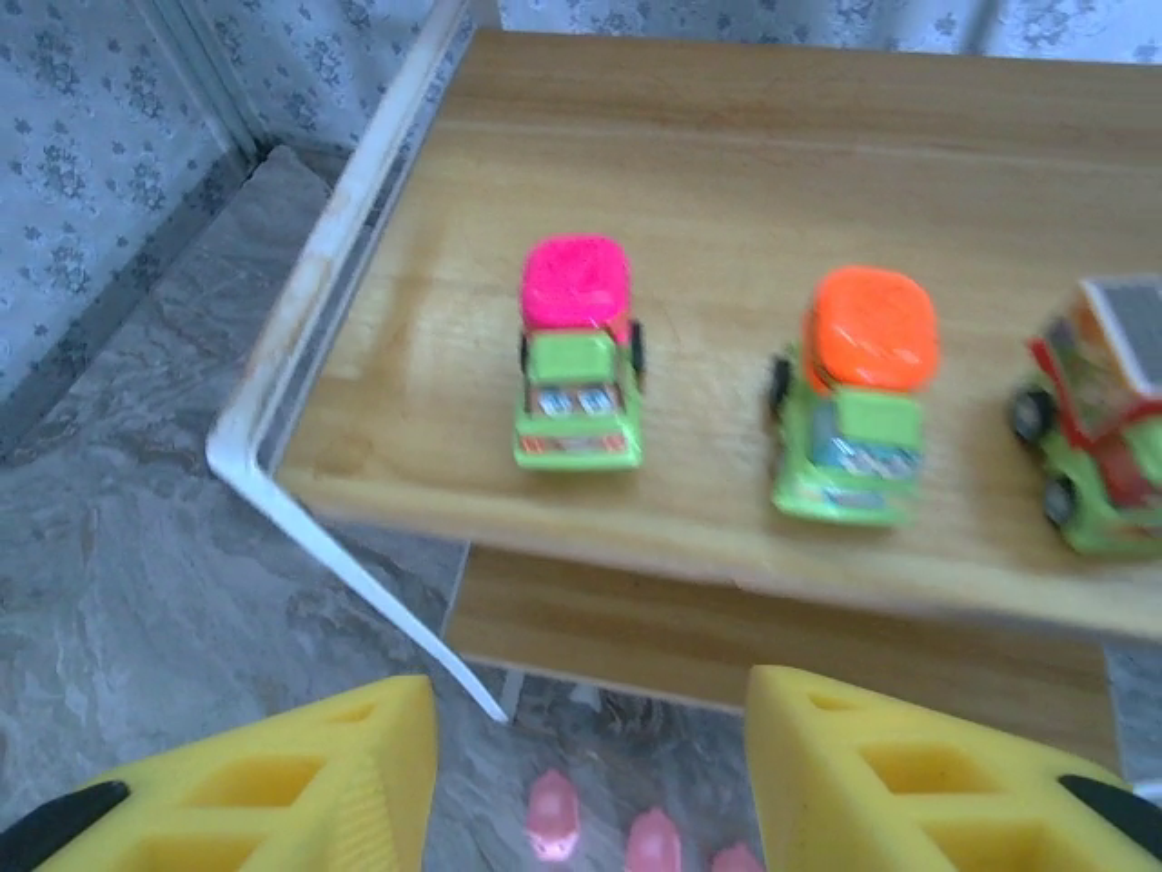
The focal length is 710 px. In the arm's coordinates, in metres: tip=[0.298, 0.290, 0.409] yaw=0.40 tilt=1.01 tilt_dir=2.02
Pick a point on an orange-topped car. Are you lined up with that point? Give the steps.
Orange-topped car: pixel (845, 386)
Where the gripper would land if lowered vertically: (646, 839)
Error right in the image ≈ 0.052 m
Error up in the image ≈ 0.066 m
Image right, in the arm's axes = (cos(yaw), sin(yaw)) = (cos(0.40), sin(0.40)) = (0.921, 0.389)
Image up, in the arm's axes = (-sin(yaw), cos(yaw)) = (-0.389, 0.921)
Move = error right * image right + error up * image up = 0.052 * (0.921, 0.389) + 0.066 * (-0.389, 0.921) = (0.022, 0.081) m
New position = tip + move = (0.298, 0.290) + (0.022, 0.081) = (0.320, 0.371) m
Distance to move = sqrt(0.022^2 + 0.081^2) = 0.084 m
Lined up (within 0.02 m)? 0.084 >= 0.02, so no
